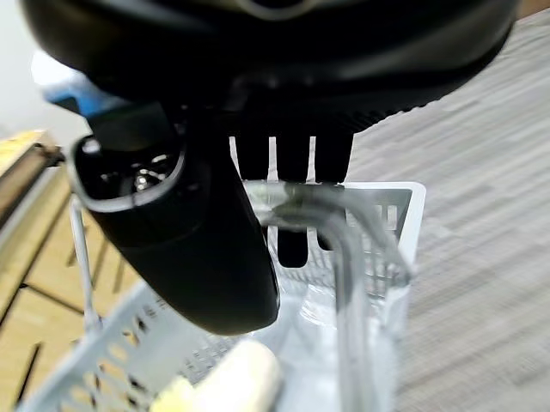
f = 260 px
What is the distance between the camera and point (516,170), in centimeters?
It's roughly 88.1 centimeters from the lens.
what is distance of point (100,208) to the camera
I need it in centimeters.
The camera is 5.7 centimeters from point (100,208).
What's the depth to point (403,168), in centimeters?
Somewhere near 110.3 centimeters.
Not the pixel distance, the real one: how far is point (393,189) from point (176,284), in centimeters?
Roughly 29.2 centimeters in a straight line.
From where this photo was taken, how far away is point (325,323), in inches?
15.1 inches, roughly.
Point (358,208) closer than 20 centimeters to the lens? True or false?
true
